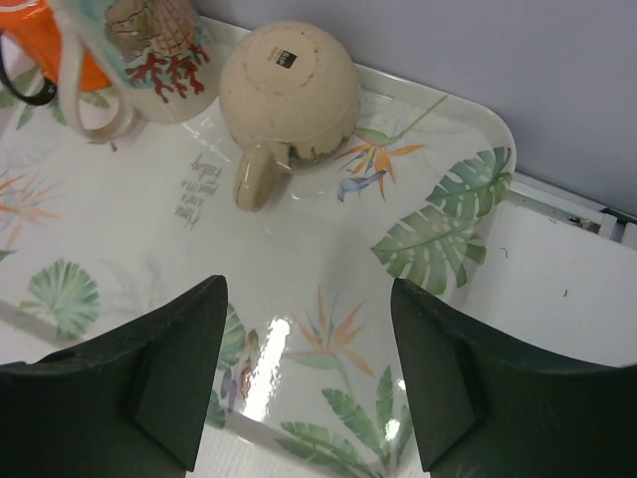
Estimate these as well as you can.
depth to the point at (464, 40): 268 millimeters.
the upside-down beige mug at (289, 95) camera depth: 241 millimeters.
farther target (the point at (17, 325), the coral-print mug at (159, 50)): The point at (17, 325).
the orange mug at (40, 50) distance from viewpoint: 302 millimeters.
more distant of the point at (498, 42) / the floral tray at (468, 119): The floral tray at (468, 119).
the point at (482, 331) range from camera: 92 millimeters.
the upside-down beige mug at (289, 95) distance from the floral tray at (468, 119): 159 millimeters.
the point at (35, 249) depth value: 328 millimeters.
